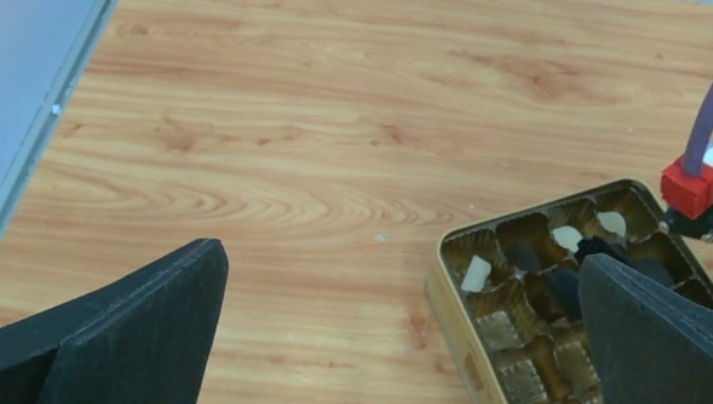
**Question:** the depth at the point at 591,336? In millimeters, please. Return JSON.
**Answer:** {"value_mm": 135}

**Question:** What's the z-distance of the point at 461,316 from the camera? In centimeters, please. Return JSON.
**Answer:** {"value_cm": 41.1}

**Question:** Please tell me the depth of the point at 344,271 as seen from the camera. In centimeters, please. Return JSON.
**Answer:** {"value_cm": 48.0}

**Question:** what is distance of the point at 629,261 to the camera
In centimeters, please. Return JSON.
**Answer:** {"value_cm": 45.0}

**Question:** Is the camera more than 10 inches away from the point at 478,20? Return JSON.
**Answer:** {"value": true}

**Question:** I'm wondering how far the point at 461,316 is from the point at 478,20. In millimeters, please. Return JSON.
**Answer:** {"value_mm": 352}

